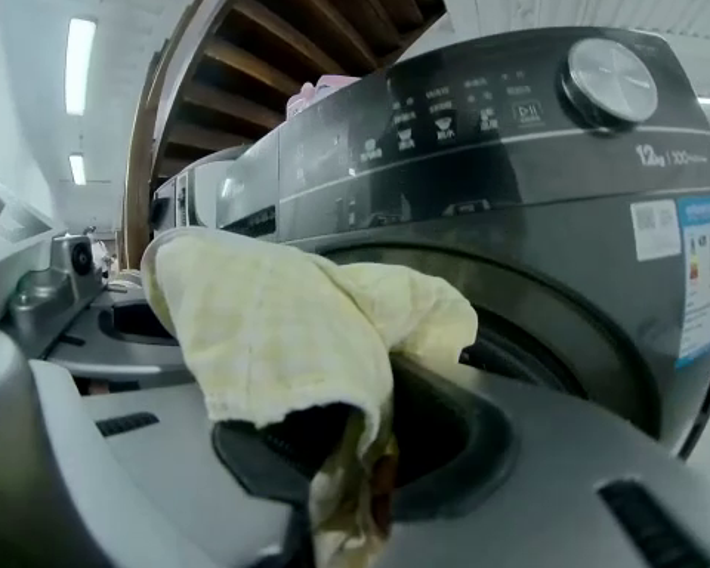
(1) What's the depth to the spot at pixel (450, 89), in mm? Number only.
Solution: 106
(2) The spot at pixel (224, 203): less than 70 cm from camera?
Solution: Yes.
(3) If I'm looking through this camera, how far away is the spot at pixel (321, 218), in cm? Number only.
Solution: 17.7
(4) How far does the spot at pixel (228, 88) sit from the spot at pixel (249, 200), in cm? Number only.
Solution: 143.6
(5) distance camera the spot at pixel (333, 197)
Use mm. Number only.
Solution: 168
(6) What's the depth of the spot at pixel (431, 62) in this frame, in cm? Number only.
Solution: 10.7
